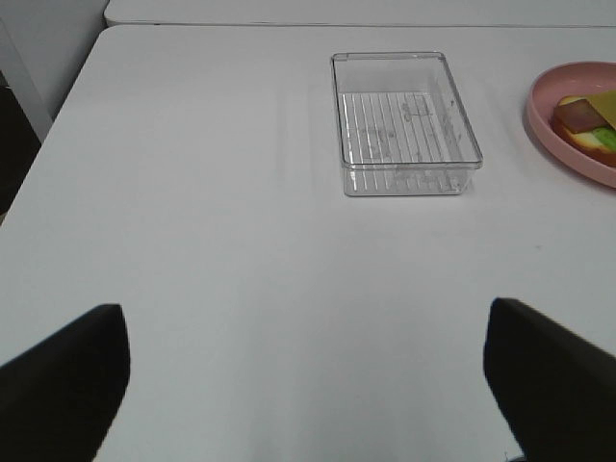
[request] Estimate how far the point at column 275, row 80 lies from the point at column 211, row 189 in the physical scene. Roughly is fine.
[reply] About 20cm
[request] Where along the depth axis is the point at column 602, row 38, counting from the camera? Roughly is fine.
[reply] About 68cm
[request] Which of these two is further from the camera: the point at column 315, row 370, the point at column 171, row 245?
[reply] The point at column 171, row 245
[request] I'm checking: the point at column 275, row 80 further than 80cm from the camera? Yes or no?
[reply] No
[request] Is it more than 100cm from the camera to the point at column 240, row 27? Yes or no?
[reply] No
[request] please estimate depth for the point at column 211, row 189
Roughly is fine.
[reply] About 48cm
